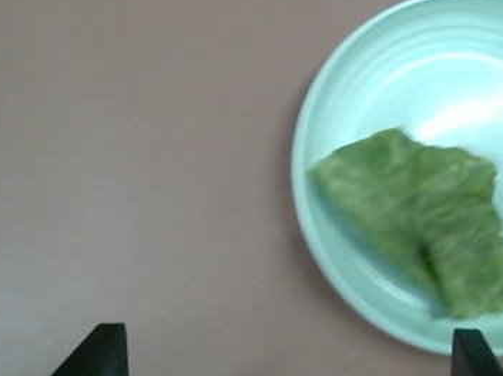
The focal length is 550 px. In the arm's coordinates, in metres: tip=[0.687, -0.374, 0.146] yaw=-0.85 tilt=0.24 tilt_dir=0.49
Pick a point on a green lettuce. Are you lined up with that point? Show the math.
Green lettuce: at (421, 200)
Where the gripper would land: (293, 294)
Offset right in the picture: about 0.068 m
Offset up in the picture: about 0.050 m
Picture right, in the arm's axes = (cos(yaw), sin(yaw)) = (cos(-0.85), sin(-0.85)) = (0.660, -0.751)
Picture up, in the arm's axes = (-sin(yaw), cos(yaw)) = (0.751, 0.660)
Move = offset right * picture right + offset up * picture up = 0.068 * (0.660, -0.751) + 0.050 * (0.751, 0.660) = (0.082, -0.018) m
Target = tip + move = (0.687, -0.374) + (0.082, -0.018) = (0.769, -0.392) m
Length of the move = sqrt(0.082^2 + (-0.018)^2) = 0.084 m
Lined up (within 0.02 m)? 0.084 >= 0.02, so no
